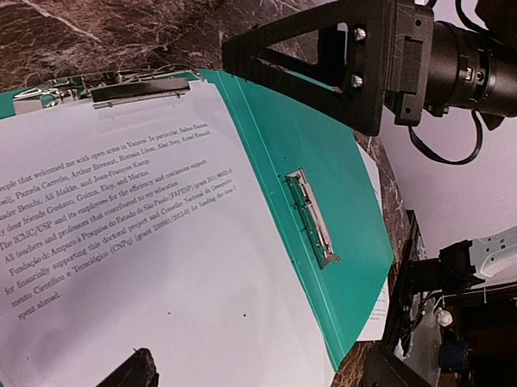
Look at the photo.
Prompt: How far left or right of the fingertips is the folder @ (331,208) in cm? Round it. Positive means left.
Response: -8

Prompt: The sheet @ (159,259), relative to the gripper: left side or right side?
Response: left

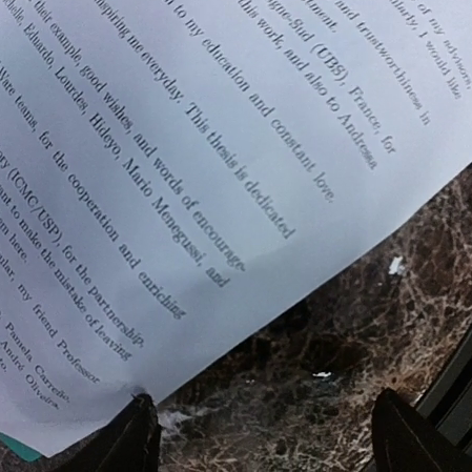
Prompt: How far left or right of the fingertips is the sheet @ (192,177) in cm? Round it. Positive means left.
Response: +2

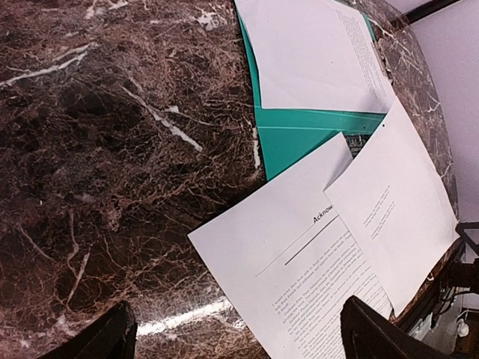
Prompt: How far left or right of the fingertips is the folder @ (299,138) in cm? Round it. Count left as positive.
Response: -7

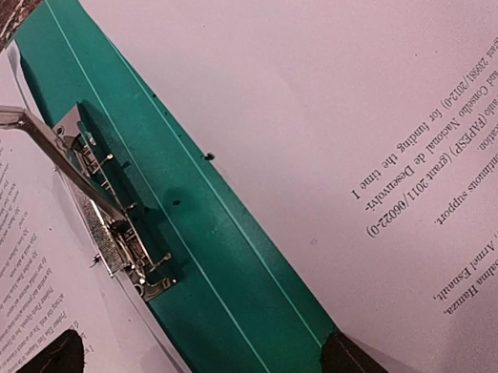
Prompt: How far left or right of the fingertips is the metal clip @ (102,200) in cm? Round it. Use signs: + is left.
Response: +4

